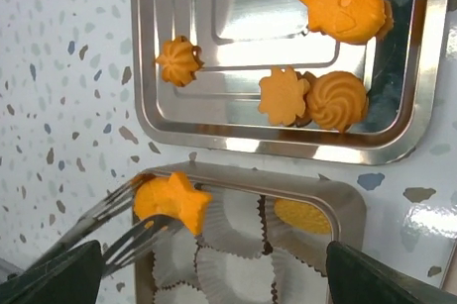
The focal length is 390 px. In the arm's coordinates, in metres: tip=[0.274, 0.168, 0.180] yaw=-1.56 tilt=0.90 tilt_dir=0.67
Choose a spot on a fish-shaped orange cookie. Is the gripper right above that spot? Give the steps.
Fish-shaped orange cookie: pixel (346, 11)
Spot straight below the gripper: (334, 199)
Error right in the image ≈ -0.008 m (as if seen from straight overhead; perspective puts the point's pixel right of the landing spot)
Error up in the image ≈ 0.116 m
Image right, in the arm's axes = (cos(yaw), sin(yaw)) = (cos(-1.56), sin(-1.56)) = (0.011, -1.000)
Image up, in the arm's axes = (-sin(yaw), cos(yaw)) = (1.000, 0.011)
Move = error right × image right + error up × image up = -0.008 × (0.011, -1.000) + 0.116 × (1.000, 0.011) = (0.116, 0.009) m
New position = tip + move = (0.274, 0.168) + (0.116, 0.009) = (0.390, 0.177) m
Distance to move = √(0.116² + 0.009²) = 0.116 m
Lined up (within 0.02 m)? 0.116 ≥ 0.02, so no
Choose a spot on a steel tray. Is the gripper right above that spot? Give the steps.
Steel tray: pixel (247, 23)
Spot straight below the gripper: (334, 199)
Error right in the image ≈ -0.093 m
Error up in the image ≈ 0.124 m
Image right, in the arm's axes = (cos(yaw), sin(yaw)) = (cos(-1.56), sin(-1.56)) = (0.011, -1.000)
Image up, in the arm's axes = (-sin(yaw), cos(yaw)) = (1.000, 0.011)
Move = error right × image right + error up × image up = -0.093 × (0.011, -1.000) + 0.124 × (1.000, 0.011) = (0.123, 0.094) m
New position = tip + move = (0.274, 0.168) + (0.123, 0.094) = (0.397, 0.262) m
Distance to move = √(0.123² + 0.094²) = 0.155 m
Lined up (within 0.02 m)? 0.155 ≥ 0.02, so no
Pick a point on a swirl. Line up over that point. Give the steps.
Swirl: pixel (335, 100)
Spot straight below the gripper: (334, 199)
Error right in the image ≈ -0.014 m
Error up in the image ≈ 0.062 m
Image right, in the arm's axes = (cos(yaw), sin(yaw)) = (cos(-1.56), sin(-1.56)) = (0.011, -1.000)
Image up, in the arm's axes = (-sin(yaw), cos(yaw)) = (1.000, 0.011)
Move = error right × image right + error up × image up = -0.014 × (0.011, -1.000) + 0.062 × (1.000, 0.011) = (0.062, 0.015) m
New position = tip + move = (0.274, 0.168) + (0.062, 0.015) = (0.336, 0.183) m
Distance to move = √(0.062² + 0.015²) = 0.064 m
Lined up to begin with (within 0.02 m)? 0.064 ≥ 0.02, so no
